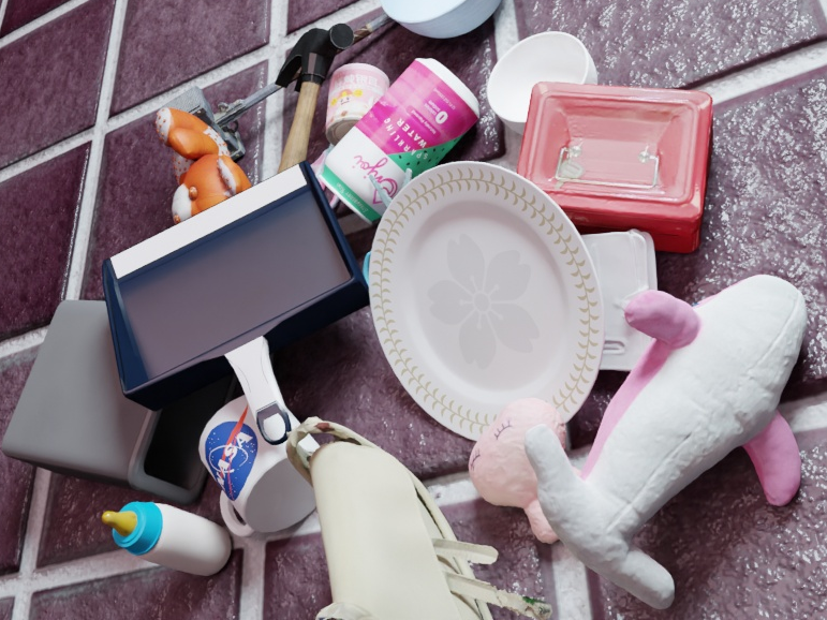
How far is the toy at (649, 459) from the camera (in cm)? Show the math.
Edges: (659, 290), (659, 608)
Physical span ≈ 23.1 cm
Span in pixels = 608 - 290 = 318 px
Focal length ≈ 980 px
Distance = focal length × physical span / span in pixels = 980 × 23.1 / 318 = 71.2 cm
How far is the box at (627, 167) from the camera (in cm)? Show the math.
Edges: (516, 165), (709, 164)
Physical span ≈ 16.3 cm
Span in pixels = √((709 - 516)² + (165 - 164)²) = 193 px
Distance = focal length × physical span / span in pixels = 980 × 16.3 / 193 = 82.8 cm
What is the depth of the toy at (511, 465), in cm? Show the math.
Edges: (539, 398), (539, 540)
Physical span ≈ 11.2 cm
Span in pixels = 540 - 398 = 142 px
Distance = focal length × physical span / span in pixels = 980 × 11.2 / 142 = 77.3 cm
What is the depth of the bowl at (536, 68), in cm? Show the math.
Edges: (490, 106), (584, 44)
Physical span ≈ 10.9 cm
Span in pixels = √((584 - 490)² + (106 - 44)²) = 113 px
Distance = focal length × physical span / span in pixels = 980 × 10.9 / 113 = 94.5 cm
